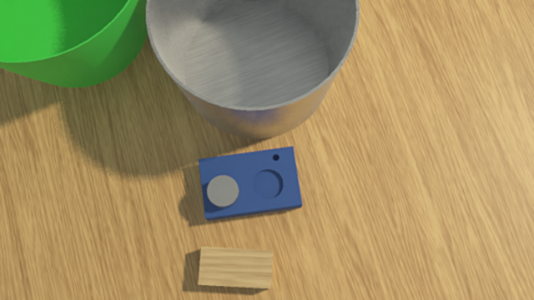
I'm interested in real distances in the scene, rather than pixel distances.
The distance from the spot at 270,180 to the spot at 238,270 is 3.5 inches.
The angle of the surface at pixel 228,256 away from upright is 90°.
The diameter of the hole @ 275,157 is 0.3 inches.
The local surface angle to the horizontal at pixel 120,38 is 79°.
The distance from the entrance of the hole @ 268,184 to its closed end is 0.2 inches.
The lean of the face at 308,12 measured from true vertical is 5°.
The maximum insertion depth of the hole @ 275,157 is 0.3 inches.
